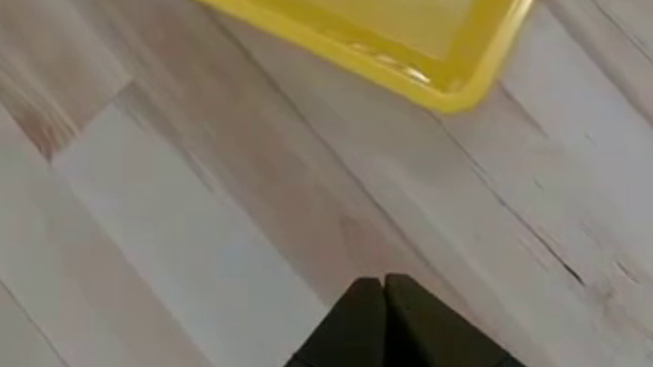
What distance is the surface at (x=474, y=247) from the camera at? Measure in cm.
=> 19.9 centimeters
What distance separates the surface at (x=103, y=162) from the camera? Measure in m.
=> 0.220 meters
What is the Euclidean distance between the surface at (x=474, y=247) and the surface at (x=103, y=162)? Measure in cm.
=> 12.7 centimeters
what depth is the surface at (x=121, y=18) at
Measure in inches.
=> 8.6 inches
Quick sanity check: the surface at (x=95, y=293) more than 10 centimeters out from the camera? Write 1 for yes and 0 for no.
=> 1
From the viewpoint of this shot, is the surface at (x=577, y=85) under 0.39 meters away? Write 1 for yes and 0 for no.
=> 1
